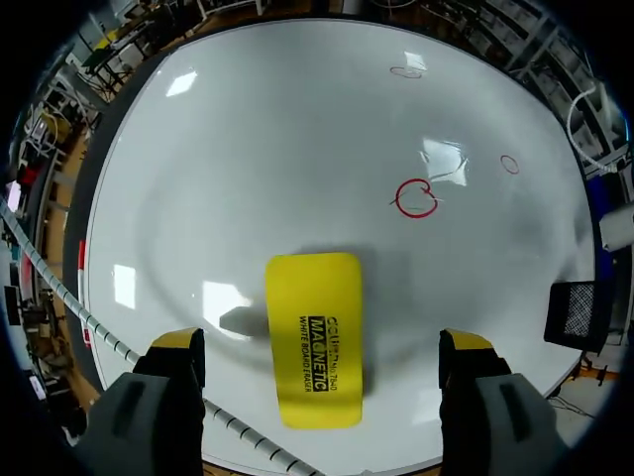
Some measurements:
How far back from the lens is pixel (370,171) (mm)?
139 mm
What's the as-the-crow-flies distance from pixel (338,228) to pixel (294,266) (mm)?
44 mm
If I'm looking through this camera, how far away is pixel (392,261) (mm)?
130 mm
